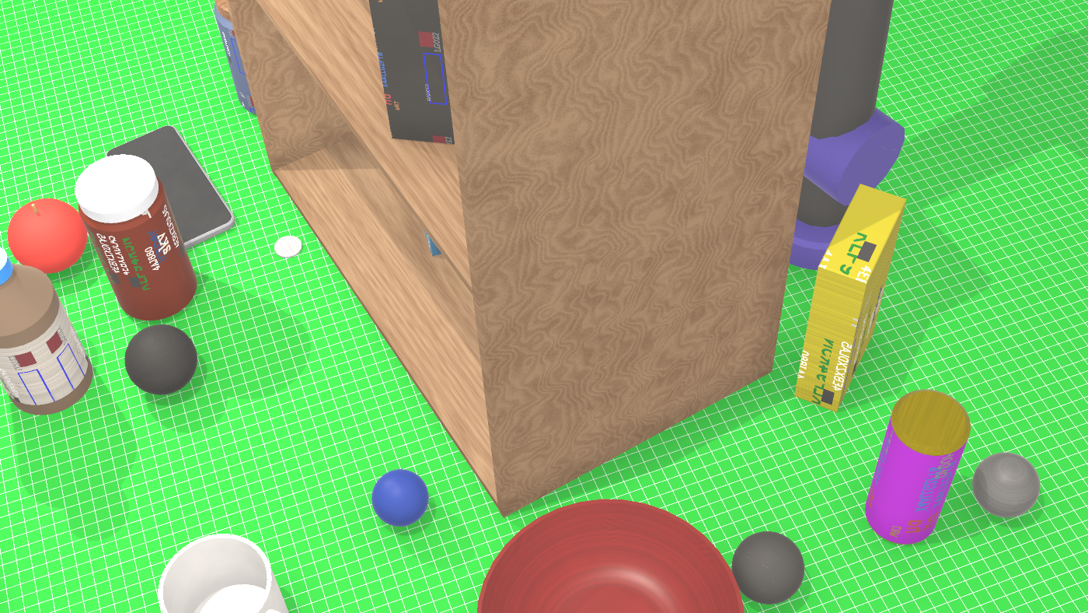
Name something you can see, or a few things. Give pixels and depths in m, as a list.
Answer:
- box (848, 295): 1.030 m

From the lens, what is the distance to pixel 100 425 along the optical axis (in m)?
1.158

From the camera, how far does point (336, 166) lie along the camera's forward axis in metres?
1.311

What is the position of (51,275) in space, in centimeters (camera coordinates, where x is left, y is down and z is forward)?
(42.8, -2.7, 125.5)

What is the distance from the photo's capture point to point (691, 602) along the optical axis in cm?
103.5

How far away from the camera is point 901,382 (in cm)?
115.8

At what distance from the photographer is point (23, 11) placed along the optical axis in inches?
57.79

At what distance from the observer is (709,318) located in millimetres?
1051

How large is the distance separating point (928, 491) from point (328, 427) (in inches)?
18.28

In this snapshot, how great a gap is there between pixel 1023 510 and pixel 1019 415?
0.104m

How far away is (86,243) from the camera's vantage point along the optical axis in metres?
1.252

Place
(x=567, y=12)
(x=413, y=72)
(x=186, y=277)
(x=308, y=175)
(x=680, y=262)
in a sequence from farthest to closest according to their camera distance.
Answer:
(x=308, y=175) > (x=186, y=277) > (x=680, y=262) > (x=413, y=72) > (x=567, y=12)

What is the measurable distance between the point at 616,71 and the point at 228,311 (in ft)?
1.779

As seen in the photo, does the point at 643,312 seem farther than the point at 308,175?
No

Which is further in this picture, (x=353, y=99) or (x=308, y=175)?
(x=308, y=175)

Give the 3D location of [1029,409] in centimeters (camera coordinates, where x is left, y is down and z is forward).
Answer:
(-38.3, 8.1, 113.8)

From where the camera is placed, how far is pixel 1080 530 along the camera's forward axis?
1072 mm

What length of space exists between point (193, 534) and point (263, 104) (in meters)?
0.381
